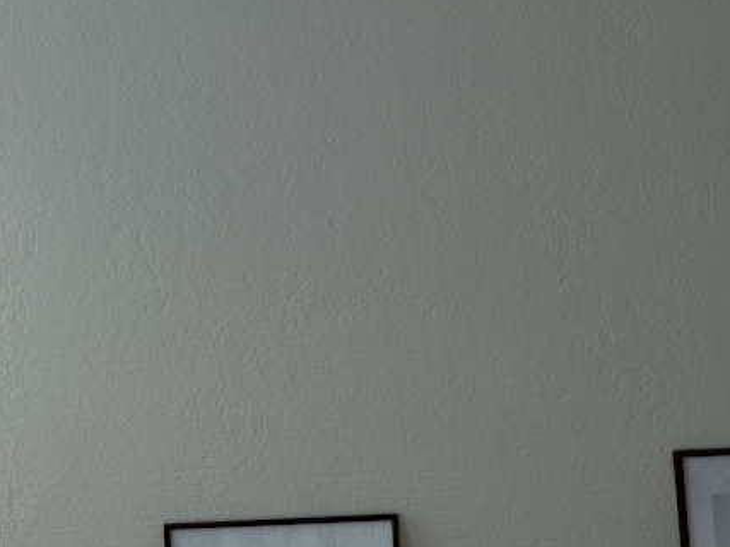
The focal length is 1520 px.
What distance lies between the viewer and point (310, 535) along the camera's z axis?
4.46 metres

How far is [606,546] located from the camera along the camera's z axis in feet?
14.8

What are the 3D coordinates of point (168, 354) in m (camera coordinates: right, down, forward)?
(-0.59, 0.24, 4.51)

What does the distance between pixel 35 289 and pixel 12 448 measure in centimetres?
49

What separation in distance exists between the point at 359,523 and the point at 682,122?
1512 millimetres

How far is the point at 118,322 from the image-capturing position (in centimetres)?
452

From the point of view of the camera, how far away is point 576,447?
4514 millimetres

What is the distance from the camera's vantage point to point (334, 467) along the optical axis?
4.50 meters

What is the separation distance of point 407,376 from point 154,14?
1320 mm

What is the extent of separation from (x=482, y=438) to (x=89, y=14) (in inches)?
68.0

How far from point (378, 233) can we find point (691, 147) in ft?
3.10

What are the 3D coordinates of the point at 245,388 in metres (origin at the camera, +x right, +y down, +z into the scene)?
(-0.36, 0.34, 4.51)

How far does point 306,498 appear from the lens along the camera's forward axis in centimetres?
449

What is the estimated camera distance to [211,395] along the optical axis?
177 inches

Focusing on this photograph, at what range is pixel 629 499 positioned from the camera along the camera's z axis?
4.51m

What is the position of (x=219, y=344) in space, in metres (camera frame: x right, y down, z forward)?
(-0.43, 0.21, 4.52)

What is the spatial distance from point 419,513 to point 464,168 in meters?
1.03

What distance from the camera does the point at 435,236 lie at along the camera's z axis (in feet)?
14.9
